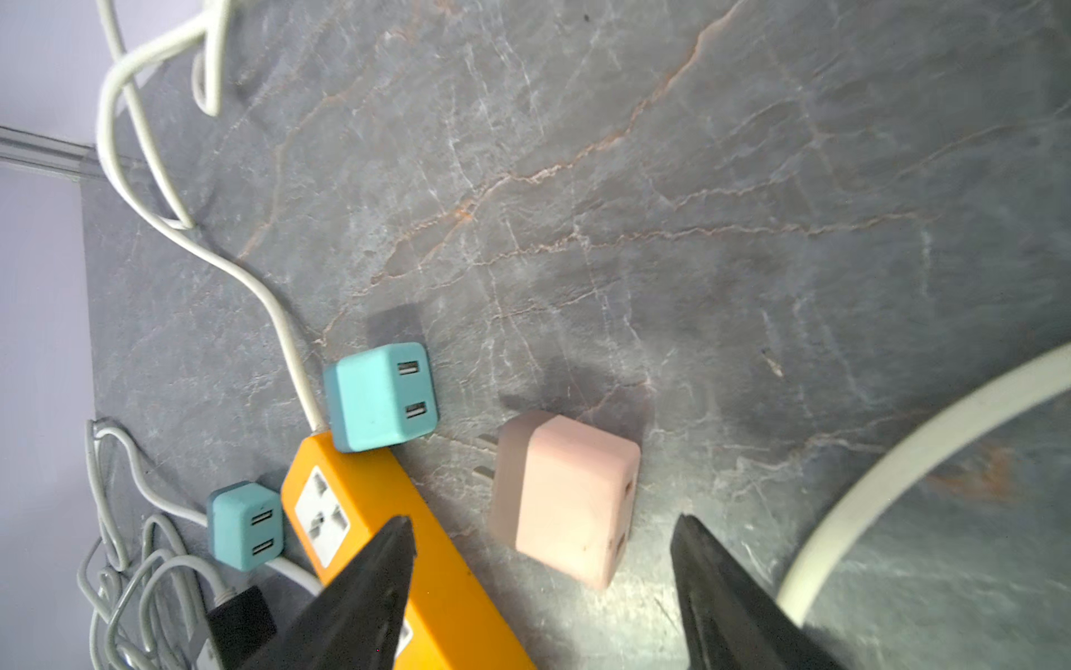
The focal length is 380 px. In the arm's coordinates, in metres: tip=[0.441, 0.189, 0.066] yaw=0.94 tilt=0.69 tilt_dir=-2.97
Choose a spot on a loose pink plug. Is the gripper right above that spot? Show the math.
Loose pink plug: at (568, 498)
Where the gripper would land: (577, 497)
Offset right in the picture ~ -0.003 m
Offset up in the picture ~ -0.001 m
Picture right, in the arm's axes = (cos(yaw), sin(yaw)) = (cos(0.94), sin(0.94)) = (0.590, 0.808)
Picture up, in the arm's axes = (-sin(yaw), cos(yaw)) = (-0.808, 0.590)
Move = offset right * picture right + offset up * picture up = -0.003 * (0.590, 0.808) + (-0.001) * (-0.808, 0.590) = (-0.001, -0.003) m
New position = tip + move = (0.441, 0.189) + (-0.001, -0.003) = (0.440, 0.186) m
Length of the move = sqrt((-0.001)**2 + (-0.003)**2) = 0.003 m
Lined up (within 0.02 m)? 0.003 < 0.02, so yes
